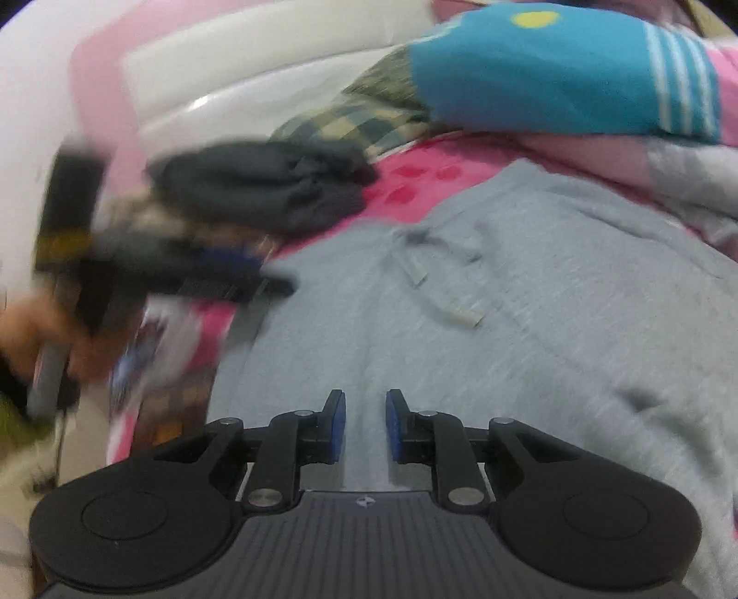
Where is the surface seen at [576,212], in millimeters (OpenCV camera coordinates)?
(209, -104, 288)

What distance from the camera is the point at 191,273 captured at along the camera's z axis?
0.172m

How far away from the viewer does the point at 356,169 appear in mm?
439

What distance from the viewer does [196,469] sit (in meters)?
0.062

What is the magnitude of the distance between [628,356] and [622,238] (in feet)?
0.532

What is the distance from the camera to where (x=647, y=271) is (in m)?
0.209

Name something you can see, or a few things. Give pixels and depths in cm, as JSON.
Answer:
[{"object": "grey sweatpants", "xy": [507, 299], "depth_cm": 21.6}]

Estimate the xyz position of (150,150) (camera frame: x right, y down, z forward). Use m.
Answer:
(-0.466, -0.359, 0.574)

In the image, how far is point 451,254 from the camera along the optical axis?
274mm

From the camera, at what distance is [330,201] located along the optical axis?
15.46 inches

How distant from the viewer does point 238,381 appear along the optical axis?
0.663 feet

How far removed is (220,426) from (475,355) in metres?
0.148

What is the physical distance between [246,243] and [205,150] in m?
0.119

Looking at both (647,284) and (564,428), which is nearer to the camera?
(564,428)

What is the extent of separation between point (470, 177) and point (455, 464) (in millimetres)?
438

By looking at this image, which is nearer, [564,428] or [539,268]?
[564,428]

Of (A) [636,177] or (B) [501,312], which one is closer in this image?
(B) [501,312]

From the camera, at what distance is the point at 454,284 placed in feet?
0.800
